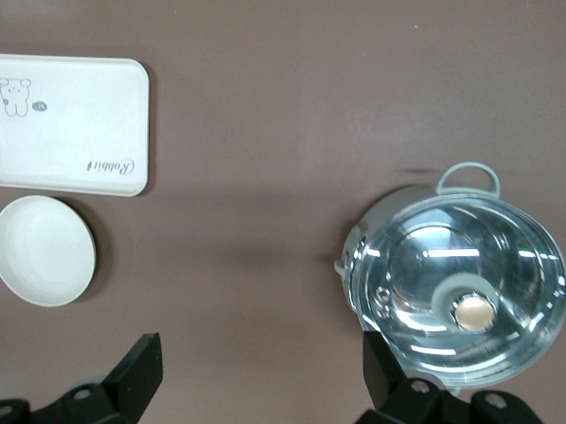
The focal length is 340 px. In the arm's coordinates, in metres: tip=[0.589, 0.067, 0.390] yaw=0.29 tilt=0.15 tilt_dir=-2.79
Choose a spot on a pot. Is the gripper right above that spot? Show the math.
Pot: at (482, 302)
Spot straight below the gripper: (312, 219)
Gap right in the image ≈ 0.188 m
Gap up in the image ≈ -0.060 m
Image right, in the arm's axes = (cos(yaw), sin(yaw)) = (cos(0.29), sin(0.29)) = (0.958, 0.286)
Image up, in the arm's axes = (-sin(yaw), cos(yaw)) = (-0.286, 0.958)
Move = gap right · image right + gap up · image up = 0.188 · (0.958, 0.286) + (-0.060) · (-0.286, 0.958) = (0.197, -0.004) m
Goal = tip + move = (0.589, 0.067) + (0.197, -0.004) = (0.786, 0.063) m
Length of the move = √(0.197² + (-0.004)²) = 0.197 m
Lined up (within 0.02 m)? 0.197 ≥ 0.02, so no
